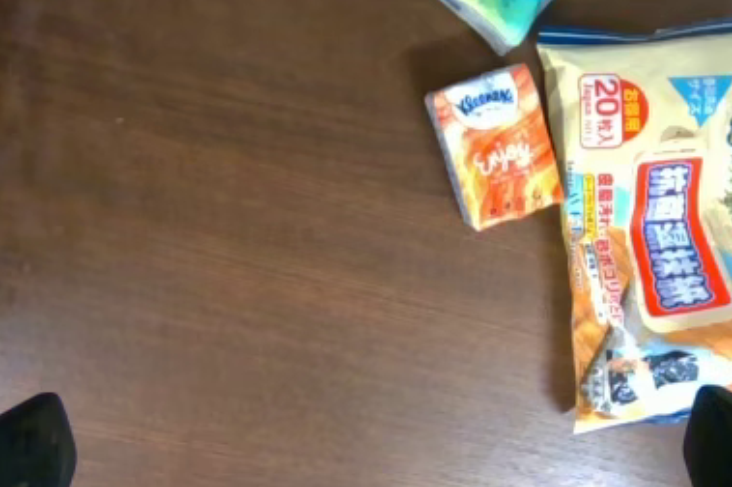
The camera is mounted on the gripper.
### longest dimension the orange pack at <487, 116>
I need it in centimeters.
7.5 centimetres

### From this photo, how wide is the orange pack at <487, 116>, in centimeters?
5.3 centimetres

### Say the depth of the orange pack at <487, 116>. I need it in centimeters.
31.1 centimetres

